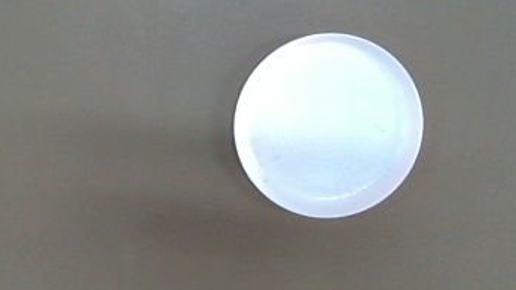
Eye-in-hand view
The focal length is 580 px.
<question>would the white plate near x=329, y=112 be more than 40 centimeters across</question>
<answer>no</answer>
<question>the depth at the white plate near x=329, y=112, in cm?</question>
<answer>approx. 58.0 centimeters</answer>
